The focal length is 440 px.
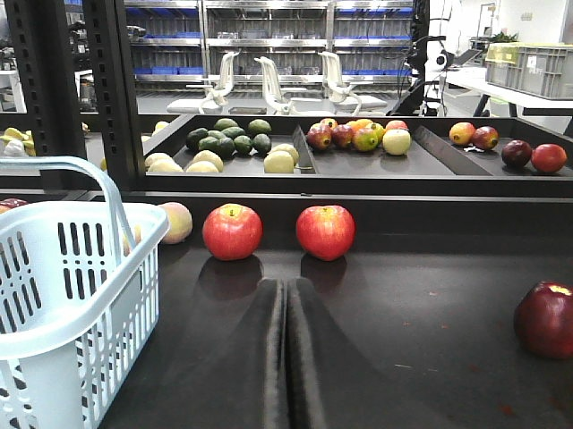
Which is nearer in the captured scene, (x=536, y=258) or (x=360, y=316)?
(x=360, y=316)

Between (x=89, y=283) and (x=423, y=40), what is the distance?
201.7cm

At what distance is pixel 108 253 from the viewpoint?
569 millimetres

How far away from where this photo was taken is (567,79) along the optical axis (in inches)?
75.36

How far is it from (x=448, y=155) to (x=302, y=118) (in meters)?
0.564

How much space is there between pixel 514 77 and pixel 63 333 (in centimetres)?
241.8

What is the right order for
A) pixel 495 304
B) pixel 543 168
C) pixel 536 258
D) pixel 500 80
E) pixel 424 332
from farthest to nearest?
pixel 500 80
pixel 543 168
pixel 536 258
pixel 495 304
pixel 424 332

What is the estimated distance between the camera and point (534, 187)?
2.963ft

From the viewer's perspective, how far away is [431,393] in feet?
1.516

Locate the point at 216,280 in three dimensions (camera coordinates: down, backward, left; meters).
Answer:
(0.121, -0.677, 0.104)

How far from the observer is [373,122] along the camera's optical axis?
4.720ft

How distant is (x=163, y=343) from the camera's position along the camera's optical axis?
0.538m

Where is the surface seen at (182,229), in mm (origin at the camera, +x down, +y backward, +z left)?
(49, -779, 180)

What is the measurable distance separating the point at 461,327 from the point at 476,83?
7.386ft

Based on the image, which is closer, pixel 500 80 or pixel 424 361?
pixel 424 361

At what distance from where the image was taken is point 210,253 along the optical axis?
0.749m

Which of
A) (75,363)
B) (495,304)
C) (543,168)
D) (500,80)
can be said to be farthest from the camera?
(500,80)

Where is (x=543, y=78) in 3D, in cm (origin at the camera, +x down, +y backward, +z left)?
(-55.1, -198.6, -115.4)

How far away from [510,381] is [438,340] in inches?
3.48

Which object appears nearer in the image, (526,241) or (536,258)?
(536,258)

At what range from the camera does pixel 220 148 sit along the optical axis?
127.7cm

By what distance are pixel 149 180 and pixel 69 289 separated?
0.367m

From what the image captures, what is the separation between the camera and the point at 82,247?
56.9 cm
